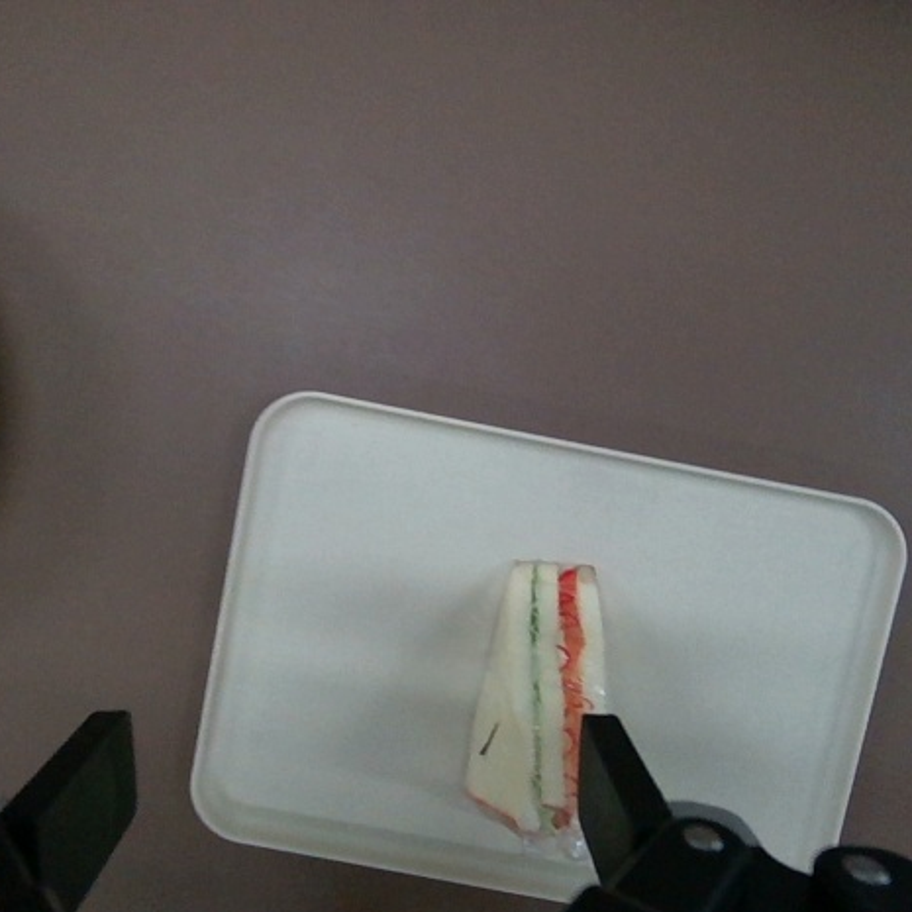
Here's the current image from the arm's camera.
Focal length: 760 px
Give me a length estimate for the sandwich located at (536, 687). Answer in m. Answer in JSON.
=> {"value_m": 0.145}
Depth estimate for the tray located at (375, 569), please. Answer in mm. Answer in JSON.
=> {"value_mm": 438}
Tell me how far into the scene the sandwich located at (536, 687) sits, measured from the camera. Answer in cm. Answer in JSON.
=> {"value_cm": 40.7}
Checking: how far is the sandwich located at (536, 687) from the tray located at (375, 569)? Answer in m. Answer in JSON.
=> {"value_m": 0.111}
